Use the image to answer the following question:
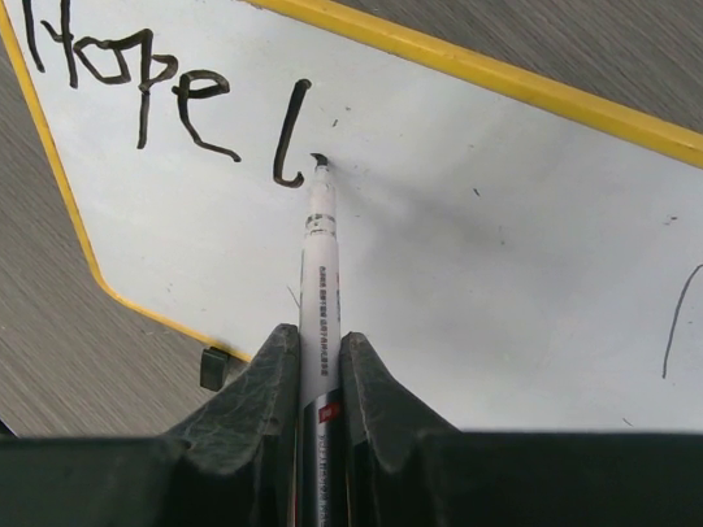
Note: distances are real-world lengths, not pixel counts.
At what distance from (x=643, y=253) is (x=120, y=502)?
0.167 m

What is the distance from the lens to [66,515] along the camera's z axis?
30mm

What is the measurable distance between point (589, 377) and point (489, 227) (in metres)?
0.084

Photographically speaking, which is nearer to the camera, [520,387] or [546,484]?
[546,484]

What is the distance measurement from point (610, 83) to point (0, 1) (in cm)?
28.0

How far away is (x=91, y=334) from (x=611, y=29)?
34.5cm

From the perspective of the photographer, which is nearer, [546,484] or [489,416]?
[546,484]

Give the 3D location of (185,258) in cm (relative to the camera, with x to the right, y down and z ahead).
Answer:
(-7.8, -0.2, 25.9)

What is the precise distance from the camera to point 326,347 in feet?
0.417

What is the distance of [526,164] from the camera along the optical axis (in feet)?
0.514

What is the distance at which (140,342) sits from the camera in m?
0.339

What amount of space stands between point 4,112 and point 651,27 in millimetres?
375

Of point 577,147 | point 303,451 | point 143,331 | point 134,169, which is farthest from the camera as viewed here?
point 143,331

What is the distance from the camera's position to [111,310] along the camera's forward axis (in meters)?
0.341

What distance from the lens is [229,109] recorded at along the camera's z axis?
0.179 meters

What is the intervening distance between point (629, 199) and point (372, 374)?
9.3cm

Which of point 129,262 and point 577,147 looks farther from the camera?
point 129,262

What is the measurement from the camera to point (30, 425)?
1.154ft

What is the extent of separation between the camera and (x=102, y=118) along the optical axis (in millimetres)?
207

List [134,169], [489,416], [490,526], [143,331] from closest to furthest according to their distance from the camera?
[490,526] → [134,169] → [489,416] → [143,331]

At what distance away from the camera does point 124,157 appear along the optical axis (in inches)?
8.61

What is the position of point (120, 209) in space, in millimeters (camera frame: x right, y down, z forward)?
(-104, -24, 248)

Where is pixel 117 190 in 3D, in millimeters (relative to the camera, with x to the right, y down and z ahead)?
(-100, -31, 237)
